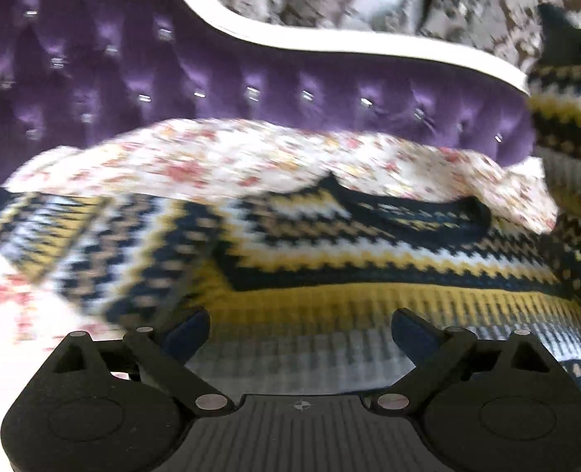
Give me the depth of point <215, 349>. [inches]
Its depth is about 6.4 in.
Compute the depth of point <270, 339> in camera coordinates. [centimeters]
I'd estimate 17.1 cm.
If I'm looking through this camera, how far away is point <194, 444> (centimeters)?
4.6 cm, roughly.
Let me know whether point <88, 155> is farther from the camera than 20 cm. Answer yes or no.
Yes
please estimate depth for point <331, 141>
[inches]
16.1 in from the camera.
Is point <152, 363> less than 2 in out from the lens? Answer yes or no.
No
